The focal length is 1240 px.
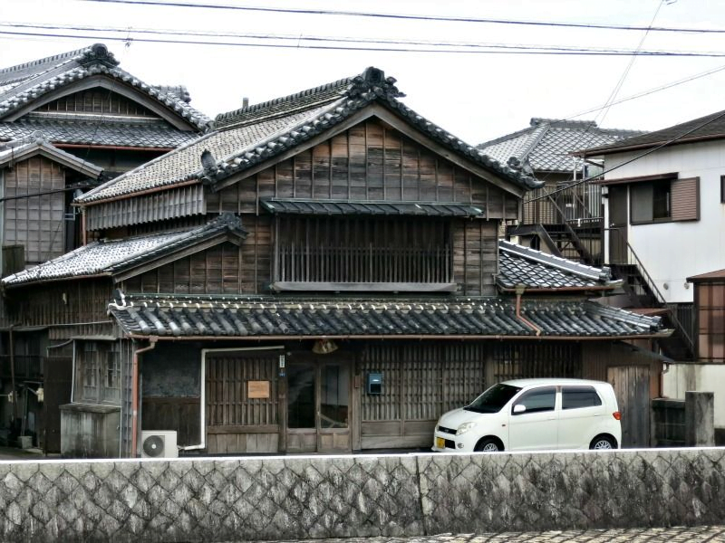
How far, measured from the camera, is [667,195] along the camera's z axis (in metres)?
41.6

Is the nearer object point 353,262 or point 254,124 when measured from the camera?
point 353,262

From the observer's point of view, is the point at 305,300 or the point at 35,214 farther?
the point at 35,214

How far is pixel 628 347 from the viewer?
29.6 m

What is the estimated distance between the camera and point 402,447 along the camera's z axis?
2736 cm

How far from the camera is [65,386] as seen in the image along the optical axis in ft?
91.2

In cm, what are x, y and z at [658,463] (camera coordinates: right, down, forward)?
(410, 267, 1719)

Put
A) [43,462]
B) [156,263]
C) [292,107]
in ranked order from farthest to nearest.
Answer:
[292,107] → [156,263] → [43,462]

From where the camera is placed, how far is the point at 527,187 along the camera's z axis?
2873cm

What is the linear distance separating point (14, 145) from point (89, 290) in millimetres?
7566

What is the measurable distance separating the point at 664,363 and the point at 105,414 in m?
15.7

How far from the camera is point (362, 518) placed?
52.4ft

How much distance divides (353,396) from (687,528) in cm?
1104

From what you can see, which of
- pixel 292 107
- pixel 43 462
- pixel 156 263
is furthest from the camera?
pixel 292 107

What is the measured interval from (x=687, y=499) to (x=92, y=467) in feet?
26.8

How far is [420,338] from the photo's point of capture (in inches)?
1038

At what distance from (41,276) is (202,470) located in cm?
1468

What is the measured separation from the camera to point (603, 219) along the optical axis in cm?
4444

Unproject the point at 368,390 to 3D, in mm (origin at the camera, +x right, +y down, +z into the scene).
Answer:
(129, 2608, 27172)

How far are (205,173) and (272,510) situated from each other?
11.5 meters

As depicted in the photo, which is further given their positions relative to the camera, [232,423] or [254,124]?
[254,124]

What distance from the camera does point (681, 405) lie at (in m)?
29.6

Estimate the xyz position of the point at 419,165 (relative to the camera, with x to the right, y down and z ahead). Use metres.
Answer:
(1.28, -2.41, 28.16)
